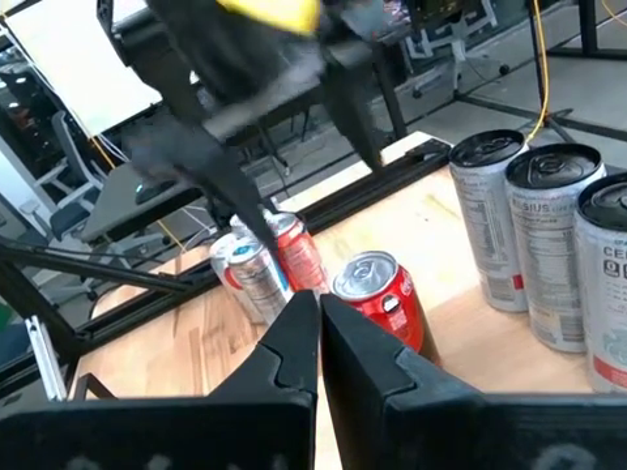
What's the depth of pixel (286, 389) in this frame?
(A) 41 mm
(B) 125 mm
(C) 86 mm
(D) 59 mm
(D) 59 mm

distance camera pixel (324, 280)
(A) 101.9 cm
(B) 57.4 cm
(B) 57.4 cm

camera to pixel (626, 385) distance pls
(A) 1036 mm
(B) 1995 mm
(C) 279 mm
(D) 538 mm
(C) 279 mm

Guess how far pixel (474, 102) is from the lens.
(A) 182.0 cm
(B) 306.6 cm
(B) 306.6 cm

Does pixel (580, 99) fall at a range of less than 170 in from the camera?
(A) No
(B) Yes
(B) Yes

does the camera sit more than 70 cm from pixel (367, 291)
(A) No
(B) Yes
(A) No

